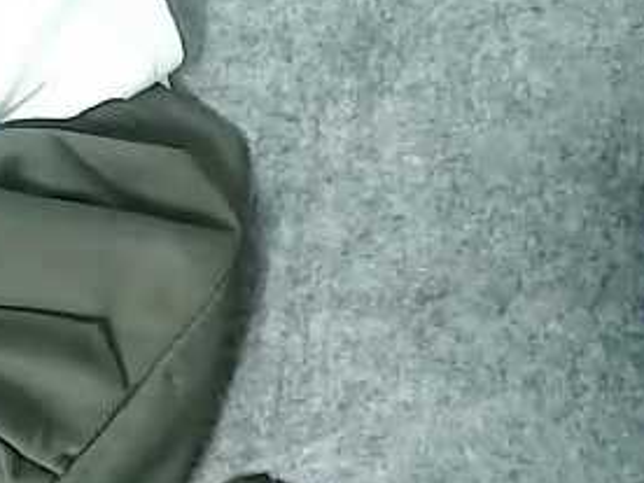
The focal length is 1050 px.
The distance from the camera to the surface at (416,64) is 26.1 centimetres.
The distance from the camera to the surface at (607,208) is 25.2 centimetres.
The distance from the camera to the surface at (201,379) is 24.6 centimetres.
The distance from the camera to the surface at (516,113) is 25.6 centimetres.
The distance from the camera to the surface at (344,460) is 25.3 centimetres.
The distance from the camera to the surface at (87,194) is 23.7 centimetres.
